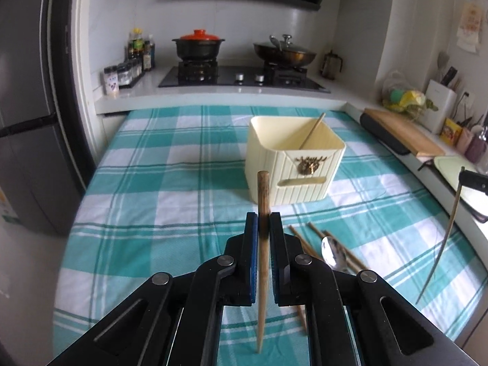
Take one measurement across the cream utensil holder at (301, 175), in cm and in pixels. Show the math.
Actual span ≈ 17.9 cm
Edge pixels: (294, 203), (296, 116)
Apparent span = √((296 - 294)² + (203 - 116)²) = 87 px
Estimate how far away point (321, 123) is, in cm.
43.3
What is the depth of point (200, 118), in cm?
64.3
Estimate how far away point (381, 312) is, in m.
0.044
